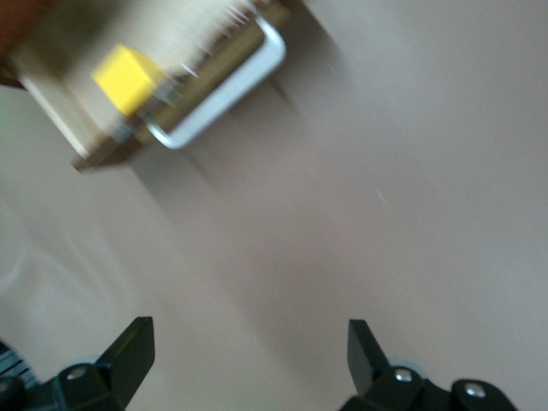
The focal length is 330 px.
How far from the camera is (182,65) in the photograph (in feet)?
1.22

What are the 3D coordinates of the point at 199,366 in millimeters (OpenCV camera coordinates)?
(-134, 281, 580)

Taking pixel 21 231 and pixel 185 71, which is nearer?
pixel 185 71

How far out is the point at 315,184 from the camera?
483 millimetres

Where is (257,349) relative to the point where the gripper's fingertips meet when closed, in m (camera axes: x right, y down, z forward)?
(-0.021, 0.179, 0.387)

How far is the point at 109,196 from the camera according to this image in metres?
0.56

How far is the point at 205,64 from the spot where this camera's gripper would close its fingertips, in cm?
27.3

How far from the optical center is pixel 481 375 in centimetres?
48.0

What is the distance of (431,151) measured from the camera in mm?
444

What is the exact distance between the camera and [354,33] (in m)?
0.44

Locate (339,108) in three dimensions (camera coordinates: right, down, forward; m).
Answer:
(0.088, -0.137, 0.459)

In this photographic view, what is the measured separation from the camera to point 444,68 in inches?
16.69

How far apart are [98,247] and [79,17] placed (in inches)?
14.18

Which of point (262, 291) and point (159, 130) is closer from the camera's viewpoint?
point (159, 130)

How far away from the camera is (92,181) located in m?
0.56

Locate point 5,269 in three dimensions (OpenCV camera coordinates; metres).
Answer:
(-0.521, 0.120, 0.632)

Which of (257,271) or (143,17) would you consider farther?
(257,271)

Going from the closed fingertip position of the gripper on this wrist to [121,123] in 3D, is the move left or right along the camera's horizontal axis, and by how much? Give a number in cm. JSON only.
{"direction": "left", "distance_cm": 14.8}

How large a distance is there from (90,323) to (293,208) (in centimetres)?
44.7

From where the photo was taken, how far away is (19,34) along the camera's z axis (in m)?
0.38

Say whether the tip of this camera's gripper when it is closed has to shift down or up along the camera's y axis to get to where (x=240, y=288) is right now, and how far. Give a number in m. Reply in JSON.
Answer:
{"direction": "down", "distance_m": 0.072}

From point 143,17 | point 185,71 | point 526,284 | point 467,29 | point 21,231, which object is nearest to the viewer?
point 185,71

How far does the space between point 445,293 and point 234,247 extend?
32.0cm

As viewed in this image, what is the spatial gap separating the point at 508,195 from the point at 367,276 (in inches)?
8.46

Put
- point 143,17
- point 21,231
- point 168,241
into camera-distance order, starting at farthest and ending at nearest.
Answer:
1. point 21,231
2. point 168,241
3. point 143,17

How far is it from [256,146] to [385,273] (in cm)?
26.6

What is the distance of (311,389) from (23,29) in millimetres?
636
